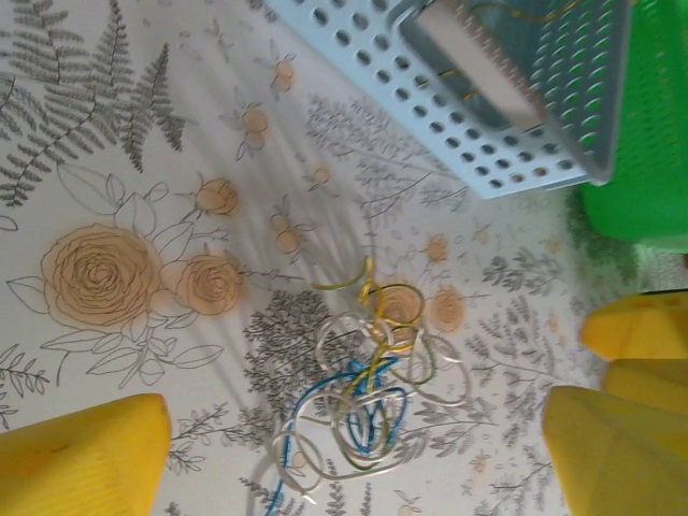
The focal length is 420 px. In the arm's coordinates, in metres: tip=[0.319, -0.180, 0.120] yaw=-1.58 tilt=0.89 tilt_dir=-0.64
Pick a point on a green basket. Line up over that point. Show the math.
Green basket: pixel (641, 206)
Spot straight below the gripper: (212, 387)
Error right in the picture ≈ 0.310 m
Error up in the picture ≈ 0.123 m
Picture right, in the arm's axes = (cos(yaw), sin(yaw)) = (cos(-1.58), sin(-1.58)) = (-0.009, -1.000)
Picture up, in the arm's axes = (-sin(yaw), cos(yaw)) = (1.000, -0.009)
Move = error right · picture right + error up · picture up = 0.310 · (-0.009, -1.000) + 0.123 · (1.000, -0.009) = (0.120, -0.311) m
New position = tip + move = (0.319, -0.180) + (0.120, -0.311) = (0.439, -0.491) m
Distance to move = √(0.120² + (-0.311)²) = 0.333 m
Already lined up (within 0.02 m)? 0.333 ≥ 0.02, so no
